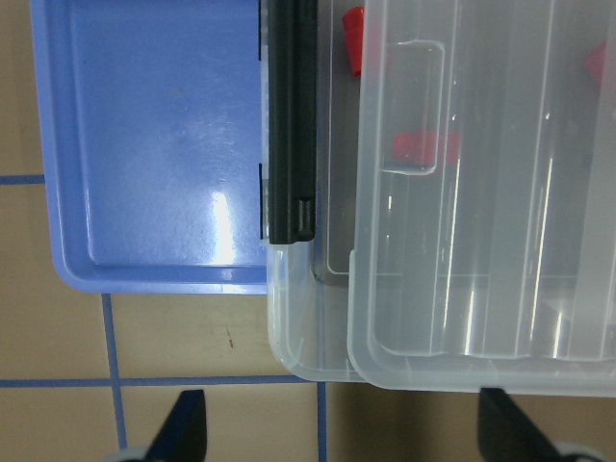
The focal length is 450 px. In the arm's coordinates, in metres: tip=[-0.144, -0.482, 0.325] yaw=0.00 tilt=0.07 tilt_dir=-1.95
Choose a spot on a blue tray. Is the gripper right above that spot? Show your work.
Blue tray: pixel (148, 84)
Going straight down, the gripper lands at: (329, 235)
Offset right in the image ≈ -0.187 m
Offset up in the image ≈ 0.159 m
Image right, in the arm's axes = (cos(yaw), sin(yaw)) = (cos(0.00), sin(0.00)) = (1.000, 0.000)
Image up, in the arm's axes = (-sin(yaw), cos(yaw)) = (0.000, 1.000)
Move = offset right · image right + offset up · image up = -0.187 · (1.000, 0.000) + 0.159 · (0.000, 1.000) = (-0.187, 0.159) m
Goal = tip + move = (-0.144, -0.482) + (-0.187, 0.159) = (-0.331, -0.323) m
Distance to move = √((-0.187)² + 0.159²) = 0.245 m
Lined up (within 0.02 m)? 0.245 ≥ 0.02, so no
